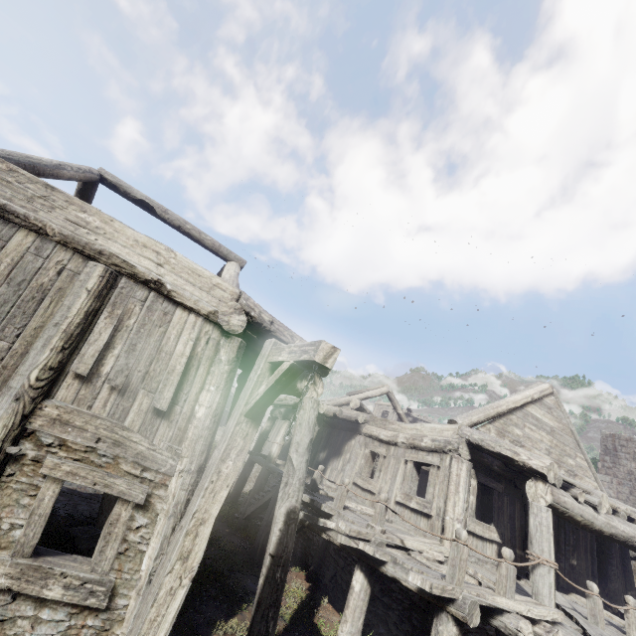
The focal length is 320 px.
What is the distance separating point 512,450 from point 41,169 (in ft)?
40.0

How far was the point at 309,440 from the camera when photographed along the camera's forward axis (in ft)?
20.5

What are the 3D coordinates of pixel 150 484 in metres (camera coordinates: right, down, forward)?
(-2.52, 2.51, 4.79)

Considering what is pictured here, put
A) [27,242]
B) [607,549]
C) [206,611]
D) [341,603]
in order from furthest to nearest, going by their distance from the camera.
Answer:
[607,549] → [341,603] → [206,611] → [27,242]

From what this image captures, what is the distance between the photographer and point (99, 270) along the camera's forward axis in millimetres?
4922

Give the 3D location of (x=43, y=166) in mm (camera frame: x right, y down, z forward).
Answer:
(-5799, -3198, 6711)

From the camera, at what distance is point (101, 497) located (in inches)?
443

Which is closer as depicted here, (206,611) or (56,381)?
(56,381)

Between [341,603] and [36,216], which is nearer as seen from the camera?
[36,216]

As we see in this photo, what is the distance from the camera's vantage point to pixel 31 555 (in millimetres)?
3998

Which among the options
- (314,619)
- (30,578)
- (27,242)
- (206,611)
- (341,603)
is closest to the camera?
(30,578)

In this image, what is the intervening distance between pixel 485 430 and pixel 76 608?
1012 cm

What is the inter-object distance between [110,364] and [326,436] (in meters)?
11.2

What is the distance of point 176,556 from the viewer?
3025mm

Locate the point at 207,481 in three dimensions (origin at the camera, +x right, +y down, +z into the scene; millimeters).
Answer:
(-1128, 1665, 3238)

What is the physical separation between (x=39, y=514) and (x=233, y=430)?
10.0ft

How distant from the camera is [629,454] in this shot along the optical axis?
813 inches

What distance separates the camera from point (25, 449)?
418cm

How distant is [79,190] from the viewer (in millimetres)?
9680

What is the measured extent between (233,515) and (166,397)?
11.0m

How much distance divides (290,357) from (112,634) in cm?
470

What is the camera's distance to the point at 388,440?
439 inches

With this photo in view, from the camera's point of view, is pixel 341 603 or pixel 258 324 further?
pixel 341 603
